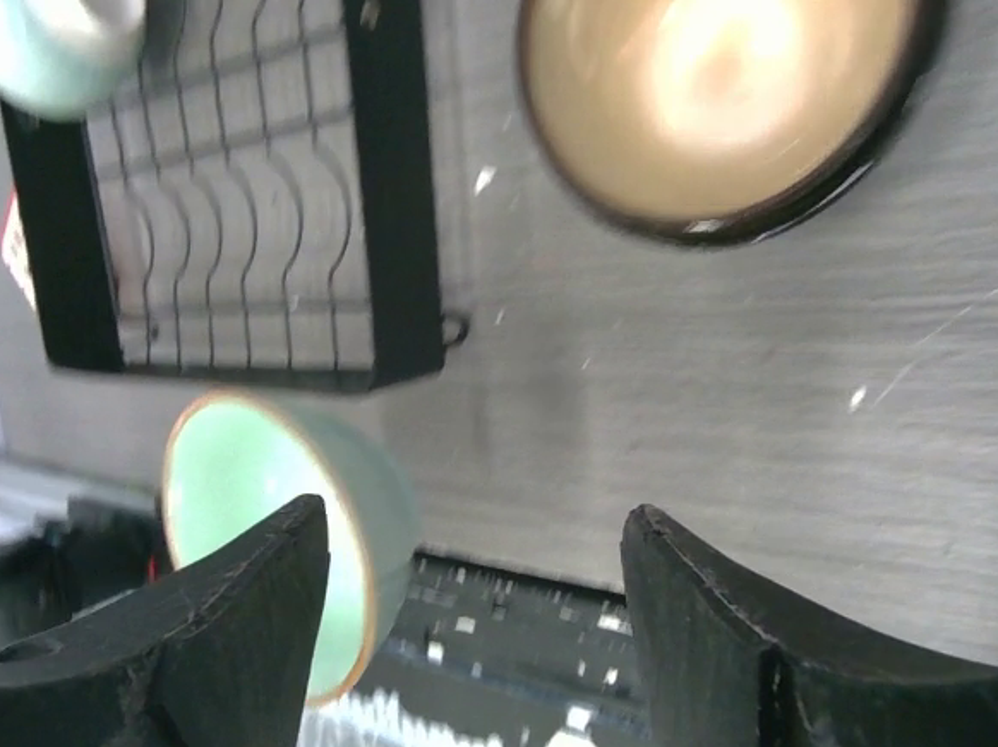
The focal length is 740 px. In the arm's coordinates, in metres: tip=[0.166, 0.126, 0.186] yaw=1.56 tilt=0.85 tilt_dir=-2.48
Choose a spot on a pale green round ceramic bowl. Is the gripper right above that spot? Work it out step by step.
Pale green round ceramic bowl: pixel (258, 453)
Spot straight below the gripper: (745, 376)
Offset right in the picture ≈ -0.156 m
Offset up in the picture ≈ -0.031 m
Picture right, in the arm's axes = (cos(yaw), sin(yaw)) = (cos(1.56), sin(1.56)) = (0.011, 1.000)
Picture up, in the arm's axes = (-sin(yaw), cos(yaw)) = (-1.000, 0.011)
Move = offset right × picture right + offset up × picture up = -0.156 × (0.011, 1.000) + (-0.031) × (-1.000, 0.011) = (0.029, -0.156) m
Goal = tip + move = (0.166, 0.126) + (0.029, -0.156) = (0.195, -0.030) m
Length of the move = √(0.029² + (-0.156)²) = 0.159 m
Lined up (within 0.02 m)? 0.159 ≥ 0.02, so no
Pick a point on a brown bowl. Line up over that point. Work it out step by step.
Brown bowl: pixel (717, 107)
Spot straight below the gripper: (745, 376)
Offset right in the picture ≈ -0.008 m
Offset up in the picture ≈ 0.096 m
Picture right, in the arm's axes = (cos(yaw), sin(yaw)) = (cos(1.56), sin(1.56)) = (0.011, 1.000)
Picture up, in the arm's axes = (-sin(yaw), cos(yaw)) = (-1.000, 0.011)
Move = offset right × picture right + offset up × picture up = -0.008 × (0.011, 1.000) + 0.096 × (-1.000, 0.011) = (-0.096, -0.007) m
Goal = tip + move = (0.166, 0.126) + (-0.096, -0.007) = (0.070, 0.119) m
Length of the move = √((-0.096)² + (-0.007)²) = 0.096 m
Lined up already (within 0.02 m)? 0.096 ≥ 0.02, so no
